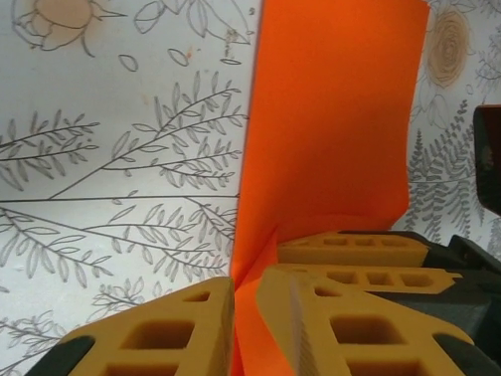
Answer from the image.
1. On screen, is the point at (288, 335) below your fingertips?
Yep.
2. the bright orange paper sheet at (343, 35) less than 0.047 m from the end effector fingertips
Nope.
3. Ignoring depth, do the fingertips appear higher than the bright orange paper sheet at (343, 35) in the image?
Nope.
